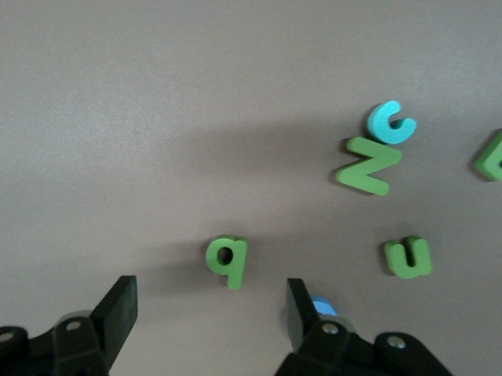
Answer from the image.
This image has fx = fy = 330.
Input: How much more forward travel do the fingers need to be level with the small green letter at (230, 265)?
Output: ~1.6 inches
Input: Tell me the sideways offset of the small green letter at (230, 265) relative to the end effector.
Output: right by 0.4 inches
